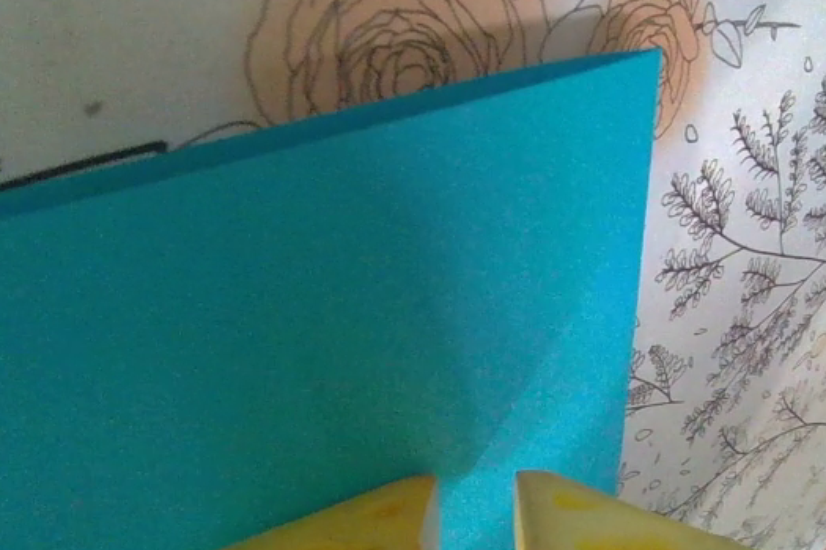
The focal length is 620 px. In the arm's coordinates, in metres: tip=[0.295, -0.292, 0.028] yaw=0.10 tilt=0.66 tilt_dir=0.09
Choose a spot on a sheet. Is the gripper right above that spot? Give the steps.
Sheet: at (306, 310)
Where the gripper would land: (457, 483)
Offset right in the picture ≈ -0.020 m
Offset up in the picture ≈ 0.039 m
Picture right, in the arm's axes = (cos(yaw), sin(yaw)) = (cos(0.10), sin(0.10)) = (0.995, 0.100)
Picture up, in the arm's axes = (-sin(yaw), cos(yaw)) = (-0.100, 0.995)
Move = offset right × picture right + offset up × picture up = -0.020 × (0.995, 0.100) + 0.039 × (-0.100, 0.995) = (-0.024, 0.037) m
New position = tip + move = (0.295, -0.292) + (-0.024, 0.037) = (0.271, -0.255) m
Length of the move = √((-0.024)² + 0.037²) = 0.044 m
Lined up (within 0.02 m)? 0.044 ≥ 0.02, so no
